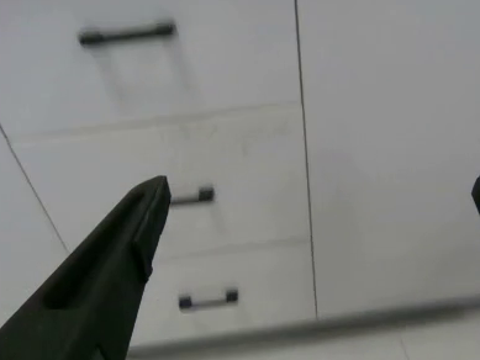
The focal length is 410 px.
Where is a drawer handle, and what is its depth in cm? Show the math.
Position in the image: (93, 38)
Endpoints: (79, 39), (175, 29)
Span in pixels = √((175 - 79)² + (39 - 29)²) = 97 px
Physical span ≈ 10.1 cm
Distance = focal length · physical span / span in pixels = 410 · 10.1 / 97 = 42.7 cm
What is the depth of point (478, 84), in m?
0.535
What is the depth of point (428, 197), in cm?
63.4
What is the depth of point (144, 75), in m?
0.475
